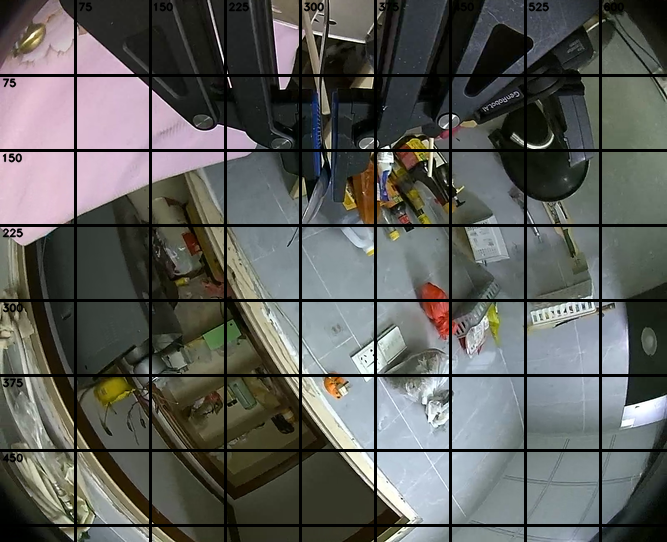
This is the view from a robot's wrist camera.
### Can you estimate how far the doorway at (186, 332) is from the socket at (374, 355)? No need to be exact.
I'd say 149 centimeters.

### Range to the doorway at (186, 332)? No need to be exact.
I'd say 157 centimeters.

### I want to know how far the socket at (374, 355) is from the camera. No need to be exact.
Roughly 66 centimeters.

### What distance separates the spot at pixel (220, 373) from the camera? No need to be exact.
I'd estimate 162 centimeters.

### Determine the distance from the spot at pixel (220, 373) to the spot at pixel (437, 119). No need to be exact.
Just about 197 centimeters.

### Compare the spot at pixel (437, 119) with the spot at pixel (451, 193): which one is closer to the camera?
That's the spot at pixel (437, 119).

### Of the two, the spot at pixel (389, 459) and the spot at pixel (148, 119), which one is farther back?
Looks like the spot at pixel (389, 459).

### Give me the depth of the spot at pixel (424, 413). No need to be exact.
I'd estimate 67 centimeters.

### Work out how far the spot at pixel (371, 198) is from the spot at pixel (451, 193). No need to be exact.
Estimated: 29 centimeters.

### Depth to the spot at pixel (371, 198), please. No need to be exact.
Maybe 67 centimeters.

